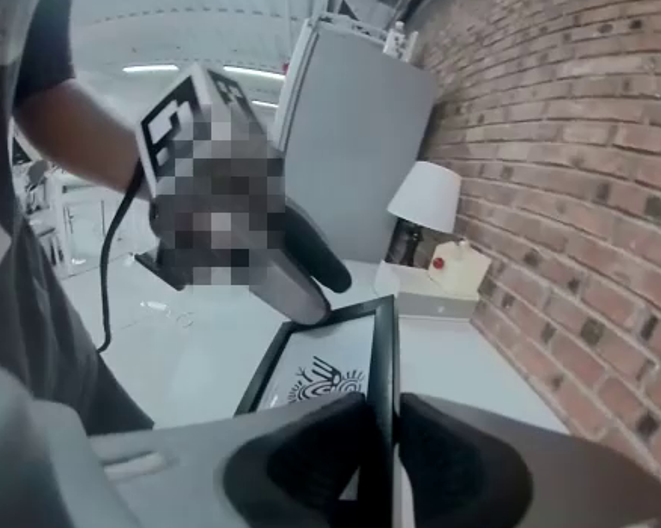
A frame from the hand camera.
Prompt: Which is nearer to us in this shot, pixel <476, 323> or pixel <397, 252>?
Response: pixel <476, 323>

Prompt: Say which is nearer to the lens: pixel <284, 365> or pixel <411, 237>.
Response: pixel <284, 365>

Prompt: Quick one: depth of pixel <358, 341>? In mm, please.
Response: approx. 142 millimetres

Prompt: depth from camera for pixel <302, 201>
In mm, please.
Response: approx. 843 millimetres

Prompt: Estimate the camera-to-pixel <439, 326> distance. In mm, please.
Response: approx. 476 millimetres

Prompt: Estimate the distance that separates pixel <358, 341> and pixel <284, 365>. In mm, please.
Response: approx. 57 millimetres

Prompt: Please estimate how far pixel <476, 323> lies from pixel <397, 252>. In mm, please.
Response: approx. 486 millimetres

